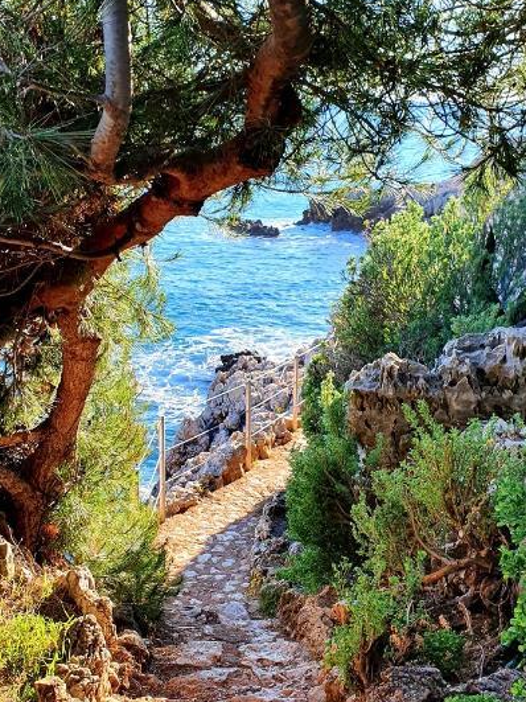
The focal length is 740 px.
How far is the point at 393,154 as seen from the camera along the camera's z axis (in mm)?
3410

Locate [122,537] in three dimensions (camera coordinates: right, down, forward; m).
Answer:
(-1.04, 1.38, 5.44)

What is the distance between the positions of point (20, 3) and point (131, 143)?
674mm

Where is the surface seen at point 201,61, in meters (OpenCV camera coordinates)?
(-0.26, -1.22, 3.15)

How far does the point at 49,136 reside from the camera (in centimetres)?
236

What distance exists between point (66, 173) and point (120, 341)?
2708mm

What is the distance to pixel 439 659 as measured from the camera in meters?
3.06

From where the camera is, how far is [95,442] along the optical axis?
201 inches

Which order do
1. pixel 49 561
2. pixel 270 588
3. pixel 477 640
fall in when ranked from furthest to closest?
pixel 270 588 > pixel 49 561 > pixel 477 640

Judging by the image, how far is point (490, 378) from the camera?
199 inches

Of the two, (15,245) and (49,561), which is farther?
(49,561)

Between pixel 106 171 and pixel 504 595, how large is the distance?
262 cm

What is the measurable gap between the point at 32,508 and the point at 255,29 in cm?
312

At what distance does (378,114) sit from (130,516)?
3634mm

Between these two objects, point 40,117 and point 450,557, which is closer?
point 40,117

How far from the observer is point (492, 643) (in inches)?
130

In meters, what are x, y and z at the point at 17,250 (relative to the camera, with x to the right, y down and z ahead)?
(-1.17, -0.48, 3.54)

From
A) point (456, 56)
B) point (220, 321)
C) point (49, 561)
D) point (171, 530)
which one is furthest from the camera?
point (220, 321)

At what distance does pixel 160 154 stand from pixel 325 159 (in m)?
0.95

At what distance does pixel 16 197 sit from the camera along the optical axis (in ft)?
8.61

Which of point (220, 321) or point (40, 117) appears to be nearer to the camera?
point (40, 117)

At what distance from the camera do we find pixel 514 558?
1791 millimetres

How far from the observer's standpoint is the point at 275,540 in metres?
7.41
